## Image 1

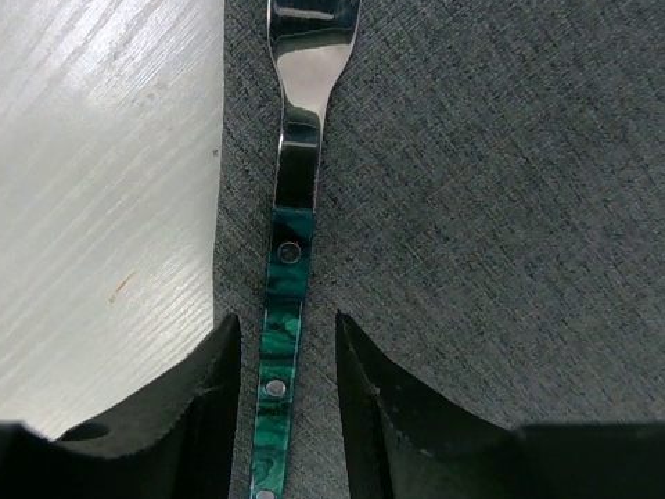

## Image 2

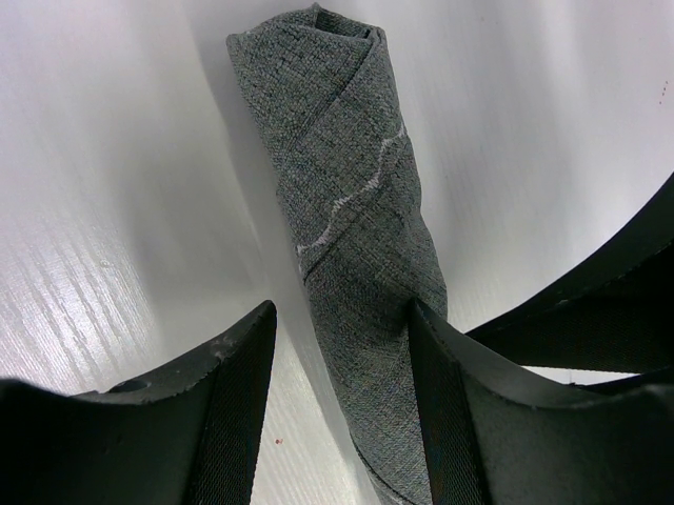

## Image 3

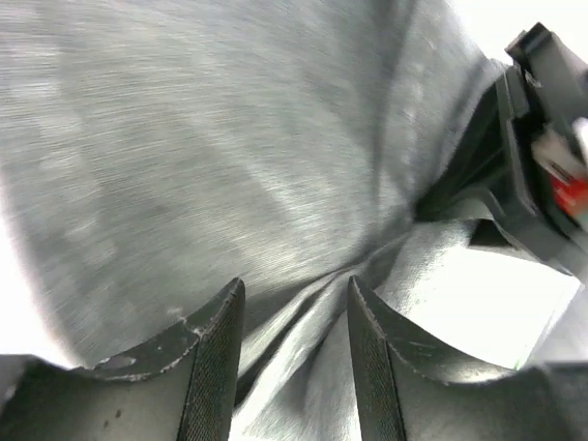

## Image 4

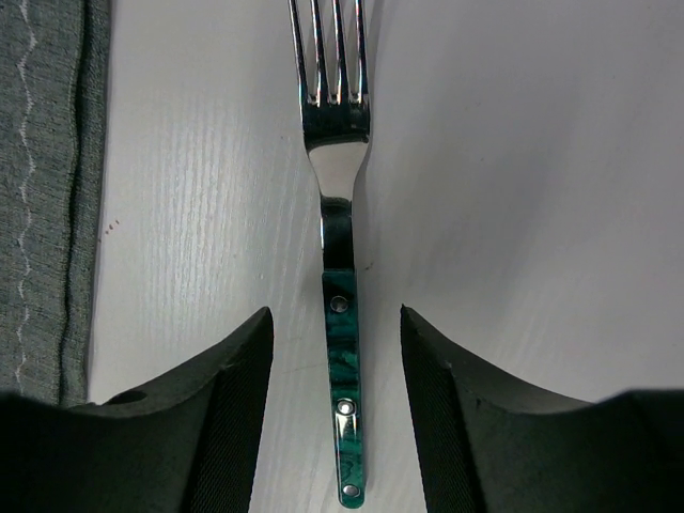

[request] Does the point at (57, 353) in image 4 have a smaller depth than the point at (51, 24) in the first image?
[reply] no
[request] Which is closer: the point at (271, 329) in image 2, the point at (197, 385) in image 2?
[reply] point at (197, 385) in image 2
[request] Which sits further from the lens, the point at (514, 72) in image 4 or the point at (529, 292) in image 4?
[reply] point at (529, 292) in image 4
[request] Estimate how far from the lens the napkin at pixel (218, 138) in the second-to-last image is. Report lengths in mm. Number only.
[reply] 169
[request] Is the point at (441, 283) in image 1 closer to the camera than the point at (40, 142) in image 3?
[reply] no
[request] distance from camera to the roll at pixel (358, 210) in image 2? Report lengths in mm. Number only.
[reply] 129
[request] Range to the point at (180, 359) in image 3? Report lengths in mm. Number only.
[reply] 77
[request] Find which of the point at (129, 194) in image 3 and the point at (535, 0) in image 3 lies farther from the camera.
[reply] point at (535, 0) in image 3
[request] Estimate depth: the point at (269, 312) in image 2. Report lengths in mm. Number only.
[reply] 134
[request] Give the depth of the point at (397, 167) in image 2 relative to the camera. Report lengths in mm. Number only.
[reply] 129
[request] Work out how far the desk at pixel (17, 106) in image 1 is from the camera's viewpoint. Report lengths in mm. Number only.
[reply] 142
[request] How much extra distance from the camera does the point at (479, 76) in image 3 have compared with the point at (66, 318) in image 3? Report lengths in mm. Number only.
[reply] 103
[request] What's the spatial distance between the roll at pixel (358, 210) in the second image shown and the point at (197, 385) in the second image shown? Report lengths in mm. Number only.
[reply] 72
